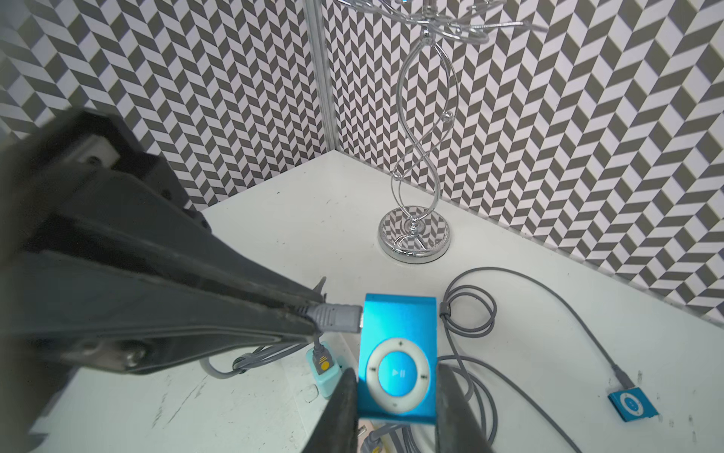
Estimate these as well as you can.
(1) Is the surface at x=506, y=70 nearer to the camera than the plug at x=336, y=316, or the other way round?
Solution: the plug at x=336, y=316
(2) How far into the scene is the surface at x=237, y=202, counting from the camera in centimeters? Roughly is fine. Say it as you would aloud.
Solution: sixty centimetres
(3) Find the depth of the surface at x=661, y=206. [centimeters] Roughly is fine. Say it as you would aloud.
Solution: thirty-six centimetres
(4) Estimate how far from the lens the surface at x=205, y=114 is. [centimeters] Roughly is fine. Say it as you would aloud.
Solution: fifty-five centimetres
